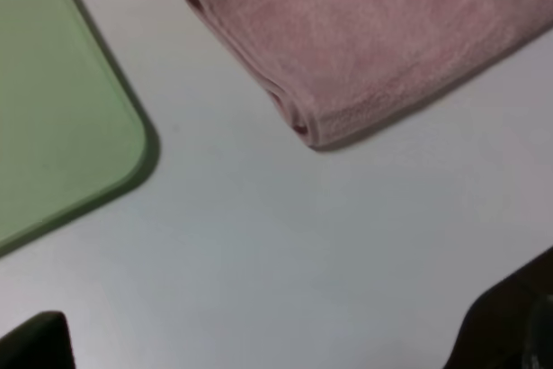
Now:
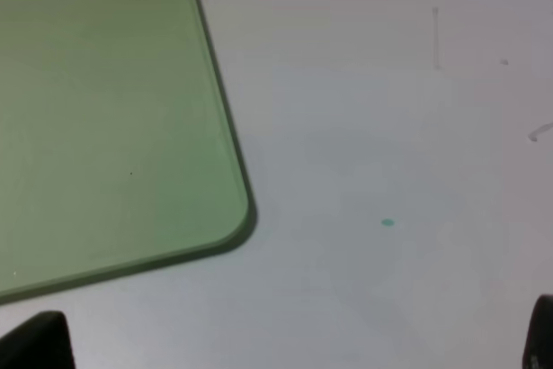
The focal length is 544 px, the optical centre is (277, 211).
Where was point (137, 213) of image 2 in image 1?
[20, 170]
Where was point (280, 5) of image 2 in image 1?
out of view
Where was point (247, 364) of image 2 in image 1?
[190, 302]
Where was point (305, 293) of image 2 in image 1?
[232, 213]
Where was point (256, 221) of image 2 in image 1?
[159, 146]
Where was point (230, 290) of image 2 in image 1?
[151, 229]
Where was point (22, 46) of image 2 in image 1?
out of view
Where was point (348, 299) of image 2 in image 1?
[278, 207]
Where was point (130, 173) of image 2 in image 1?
out of view
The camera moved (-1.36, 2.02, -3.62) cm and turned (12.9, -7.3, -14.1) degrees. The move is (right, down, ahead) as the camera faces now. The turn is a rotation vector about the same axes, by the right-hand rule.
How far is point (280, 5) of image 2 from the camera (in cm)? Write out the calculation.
In image 1: out of view, so can't triangulate
Estimated depth ~ 54.8 cm
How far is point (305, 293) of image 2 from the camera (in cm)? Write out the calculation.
In image 1: (232, 213)
Lens distortion: small
With the camera's turn undone = (232, 213) rotated by (-12.9, 7.3, 14.1) degrees = (286, 334)
Disparity in y = 334 - 293 = 41 px
Pixels from centre = 334 - 211 = 123 px
Depth = (focal length * move down - pixels from centre * move ahead) / disparity = (544 * 2.02 - 123 * (-3.62)) / 41 = (1098.88 - (-445.26)) / 41 = 1544.14 / 41 = 37.7 cm
